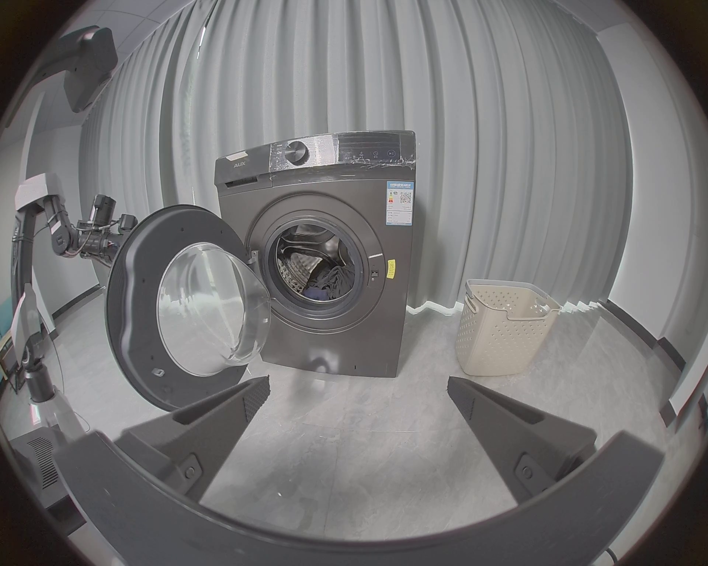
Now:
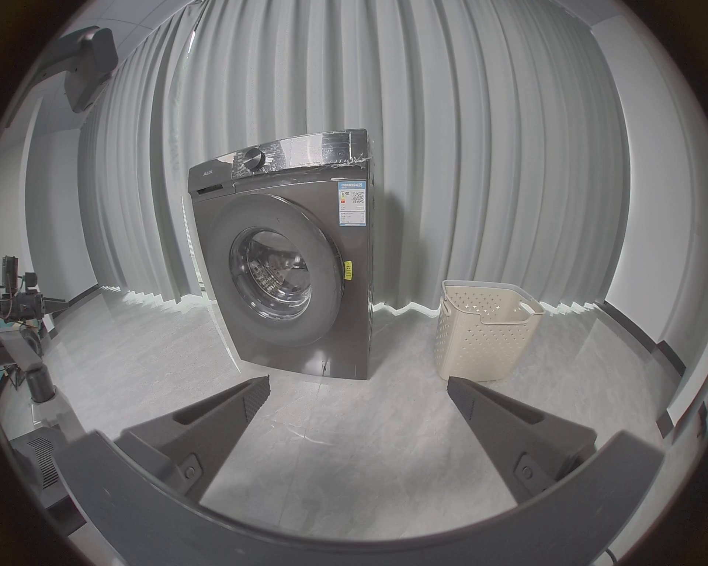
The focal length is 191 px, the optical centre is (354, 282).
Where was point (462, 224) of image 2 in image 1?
[478, 225]
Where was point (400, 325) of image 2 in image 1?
[419, 323]
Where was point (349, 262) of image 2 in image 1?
[392, 261]
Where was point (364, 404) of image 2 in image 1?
[395, 401]
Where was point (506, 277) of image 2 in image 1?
[518, 277]
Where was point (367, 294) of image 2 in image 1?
[406, 292]
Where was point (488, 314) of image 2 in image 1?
[505, 311]
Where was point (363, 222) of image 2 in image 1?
[409, 222]
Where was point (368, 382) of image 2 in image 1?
[396, 380]
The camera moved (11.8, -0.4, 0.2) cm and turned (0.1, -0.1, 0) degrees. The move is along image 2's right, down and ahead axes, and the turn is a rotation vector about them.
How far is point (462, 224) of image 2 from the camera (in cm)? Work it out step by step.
In image 1: (478, 225)
Lens distortion: too large to triangulate
Estimated depth ≈ 94.7 cm
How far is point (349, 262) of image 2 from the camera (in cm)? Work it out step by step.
In image 1: (392, 261)
Lens distortion: small
With the camera's turn undone = (392, 261) rotated by (-0.1, 0.1, 0) degrees = (392, 261)
Disparity in x = 392 − 349 = 43 px
Pixels from centre = 392 − 354 = 38 px
Depth = (focal length × move right − pixels from centre × move ahead) / disparity = (191 × 11.8 − 38 × 0.2) / 43 = (2253.8 − 7.6) / 43 = 2246.2 / 43 = 52.2 cm
